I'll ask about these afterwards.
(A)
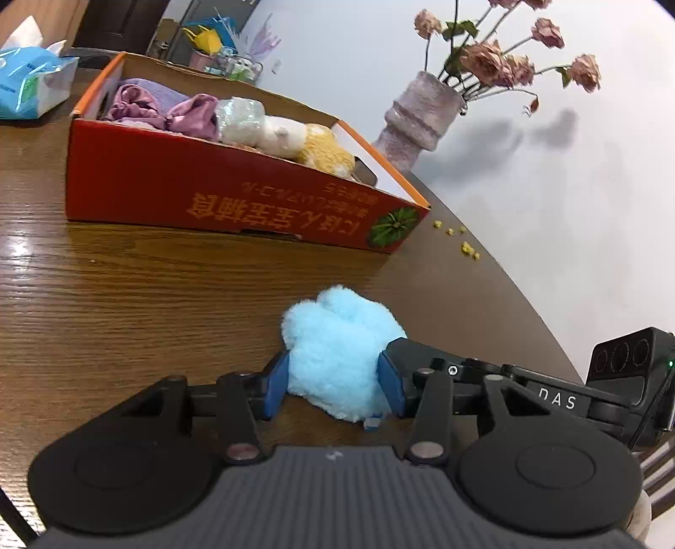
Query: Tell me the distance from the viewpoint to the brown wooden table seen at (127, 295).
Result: 14.2 cm.
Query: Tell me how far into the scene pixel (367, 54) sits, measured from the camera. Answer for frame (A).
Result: 100.5 cm.
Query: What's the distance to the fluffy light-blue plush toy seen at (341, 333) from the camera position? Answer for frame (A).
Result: 16.6 cm.
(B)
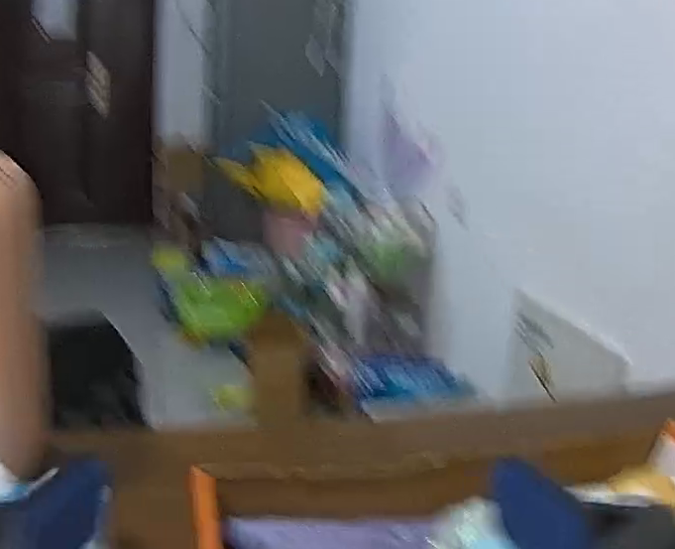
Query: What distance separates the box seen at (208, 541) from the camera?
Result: 33.6 cm.
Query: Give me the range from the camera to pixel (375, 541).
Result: 40.2 cm.
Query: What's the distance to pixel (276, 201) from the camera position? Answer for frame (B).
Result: 270.8 cm.
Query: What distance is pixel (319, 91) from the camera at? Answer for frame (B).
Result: 298.2 cm.
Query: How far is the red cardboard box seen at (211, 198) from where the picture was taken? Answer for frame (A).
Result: 18.8 cm.
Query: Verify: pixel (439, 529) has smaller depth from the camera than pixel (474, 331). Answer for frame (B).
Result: Yes.
